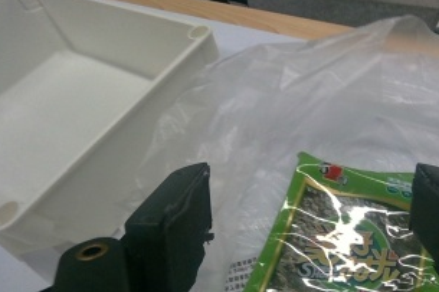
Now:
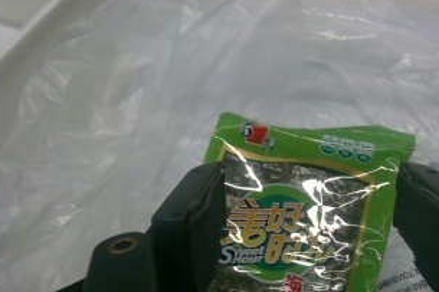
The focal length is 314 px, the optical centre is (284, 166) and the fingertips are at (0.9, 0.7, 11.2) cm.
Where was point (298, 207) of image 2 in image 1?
[367, 235]
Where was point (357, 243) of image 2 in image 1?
[418, 269]
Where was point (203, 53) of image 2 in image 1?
[297, 105]
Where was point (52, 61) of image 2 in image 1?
[181, 102]
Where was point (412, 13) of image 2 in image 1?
out of view
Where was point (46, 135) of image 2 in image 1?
[168, 159]
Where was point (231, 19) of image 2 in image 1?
[324, 81]
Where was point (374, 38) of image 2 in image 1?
[434, 103]
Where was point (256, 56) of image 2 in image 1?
[338, 110]
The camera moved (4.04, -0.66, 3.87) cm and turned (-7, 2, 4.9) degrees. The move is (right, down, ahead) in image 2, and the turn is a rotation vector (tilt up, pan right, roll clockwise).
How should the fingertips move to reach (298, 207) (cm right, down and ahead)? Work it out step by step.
In image 1: (367, 235)
Lens distortion: small
With the camera's turn undone = (367, 235) rotated by (7, -2, -4.9) degrees = (358, 189)
Parallax in x = 358 - 298 = 60 px
Pixels from centre = 358 - 284 = 74 px
Depth = (focal length * move right - pixels from centre * move ahead) / parallax = (314 * 4.04 - 74 * 3.87) / 60 = (1268.56 - 286.38) / 60 = 982.18 / 60 = 16.4 cm
Right of the camera = (x - centre x) * depth / focal length = (298 - 284) * 16.4 / 314 = 0.7 cm
Down from the camera = (y - centre y) * depth / focal length = (207 - 166) * 16.4 / 314 = 2.1 cm
From the fingertips = (right, down, depth) - fingertips = (0.7, 2.1, 16.4) - (0.9, 0.7, 11.2) = (-0.2, 1.4, 5.2) cm
Would the fingertips close on that exact spot? no
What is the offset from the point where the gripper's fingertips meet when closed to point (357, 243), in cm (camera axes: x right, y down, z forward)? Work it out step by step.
In image 1: (418, 269)
Lens distortion: small
With the camera's turn undone = (418, 269) rotated by (7, -2, -4.9) degrees = (408, 216)
Parallax in x = 408 - 357 = 51 px
Pixels from centre = 408 - 284 = 124 px
Depth = (focal length * move right - pixels from centre * move ahead) / parallax = (314 * 4.04 - 124 * 3.87) / 51 = (1268.56 - 479.88) / 51 = 788.68 / 51 = 15.5 cm
Right of the camera = (x - centre x) * depth / focal length = (357 - 284) * 15.5 / 314 = 3.6 cm
Down from the camera = (y - centre y) * depth / focal length = (243 - 166) * 15.5 / 314 = 3.8 cm
From the fingertips = (right, down, depth) - fingertips = (3.6, 3.8, 15.5) - (0.9, 0.7, 11.2) = (2.7, 3.1, 4.3) cm
Would the fingertips close on that exact spot? no
